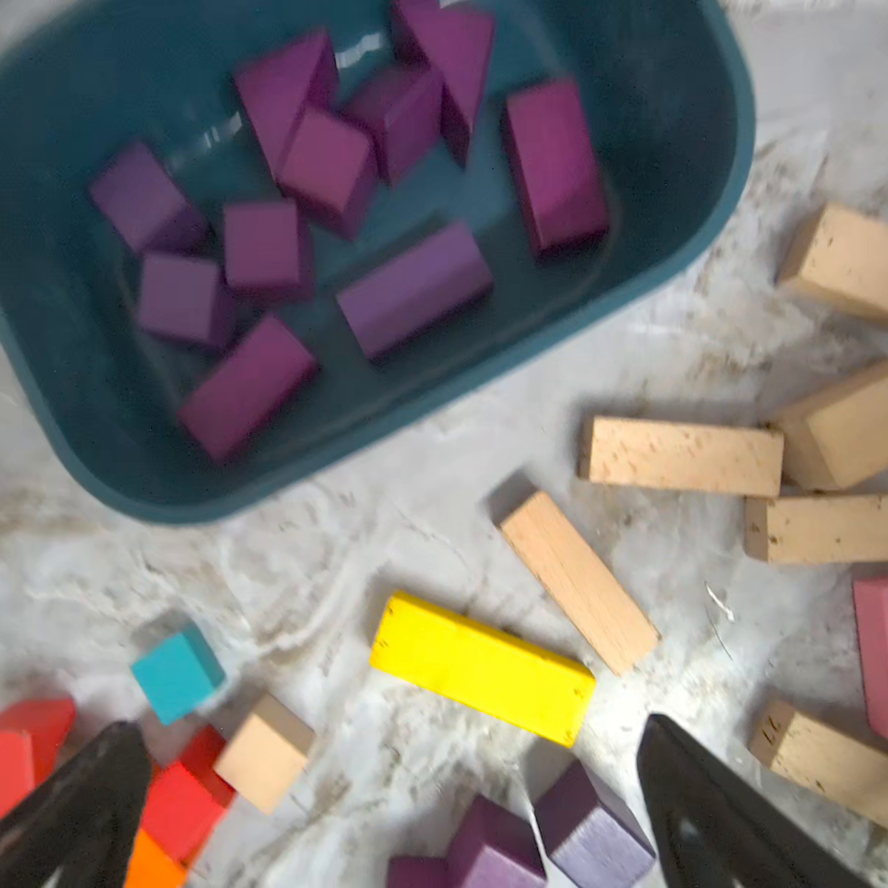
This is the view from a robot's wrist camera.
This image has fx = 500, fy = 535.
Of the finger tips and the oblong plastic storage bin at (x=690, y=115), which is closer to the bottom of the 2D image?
the finger tips

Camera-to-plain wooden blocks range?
0.206 m

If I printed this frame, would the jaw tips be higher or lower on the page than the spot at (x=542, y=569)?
lower

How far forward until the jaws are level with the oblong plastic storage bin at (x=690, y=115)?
0.143 m

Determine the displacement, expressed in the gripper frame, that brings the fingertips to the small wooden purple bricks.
right: 0.008 m, up: 0.054 m and forward: 0.149 m

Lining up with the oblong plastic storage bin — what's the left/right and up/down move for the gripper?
right: 0.104 m and up: 0.110 m

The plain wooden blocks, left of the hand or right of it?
right

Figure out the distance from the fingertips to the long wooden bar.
0.124 m

